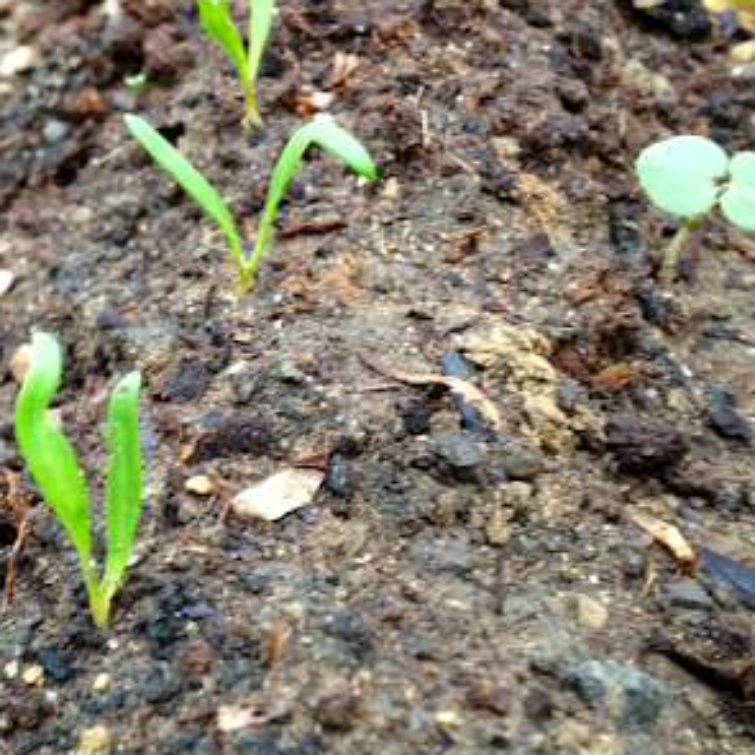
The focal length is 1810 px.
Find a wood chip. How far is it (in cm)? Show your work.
Location: (459, 392)
Opposite edges: (390, 372), (502, 418)
Apparent size = sqrt((502 - 390)^2 + (418 - 372)^2) = 121 px
Physical size: about 1.8 cm
Distance = focal length * physical size / apparent size = 1810 * 1.8 / 121 = 26.9 cm
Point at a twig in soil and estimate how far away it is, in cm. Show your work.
Location: (19, 520)
Opposite edges: (6, 469), (6, 607)
Apparent size = 607 - 469 = 138 px
Physical size: about 2.1 cm
Distance = focal length * physical size / apparent size = 1810 * 2.1 / 138 = 27.5 cm
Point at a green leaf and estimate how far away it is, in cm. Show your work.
Location: (52, 446)
Opposite edges: (34, 333), (88, 577)
Apparent size = sqrt((88 - 34)^2 + (577 - 333)^2) = 250 px
Physical size: about 3.2 cm
Distance = focal length * physical size / apparent size = 1810 * 3.2 / 250 = 23.2 cm
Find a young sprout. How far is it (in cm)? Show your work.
Location: (70, 474)
Opposite edges: (44, 331), (106, 623)
Apparent size = sqrt((106 - 44)^2 + (623 - 331)^2) = 299 px
Physical size: about 3.9 cm
Distance = focal length * physical size / apparent size = 1810 * 3.9 / 299 = 23.6 cm
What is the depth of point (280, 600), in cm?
24.8
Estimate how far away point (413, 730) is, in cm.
23.3
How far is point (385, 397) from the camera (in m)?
0.268
